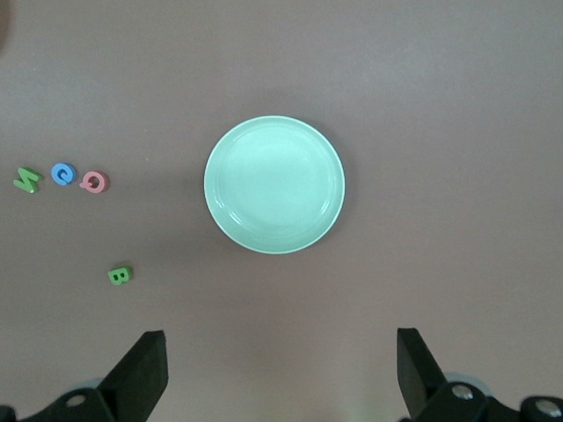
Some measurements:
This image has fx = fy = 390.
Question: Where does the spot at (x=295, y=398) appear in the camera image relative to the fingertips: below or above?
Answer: The spot at (x=295, y=398) appears below the fingertips in the camera image.

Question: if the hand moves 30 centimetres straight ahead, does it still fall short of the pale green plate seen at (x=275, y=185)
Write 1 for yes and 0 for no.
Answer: 1

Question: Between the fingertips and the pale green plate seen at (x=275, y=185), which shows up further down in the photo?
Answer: The fingertips are further down in the photo.

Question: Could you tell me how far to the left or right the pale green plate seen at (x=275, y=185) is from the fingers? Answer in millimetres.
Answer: That's 32 millimetres to the left.

